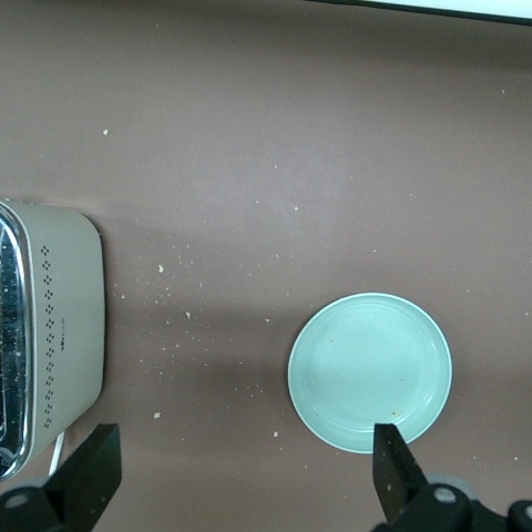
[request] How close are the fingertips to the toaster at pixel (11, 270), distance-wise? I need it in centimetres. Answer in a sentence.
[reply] Distance from the claw tips to the toaster at pixel (11, 270) is estimated at 27.9 centimetres.
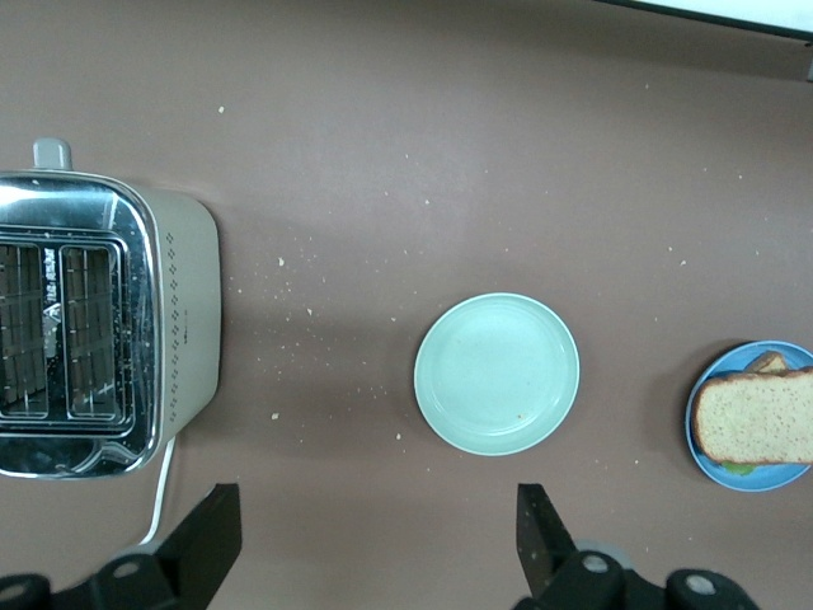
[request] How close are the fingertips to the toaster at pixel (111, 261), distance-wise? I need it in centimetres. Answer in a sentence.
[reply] Distance from the claw tips to the toaster at pixel (111, 261) is estimated at 32.4 centimetres.
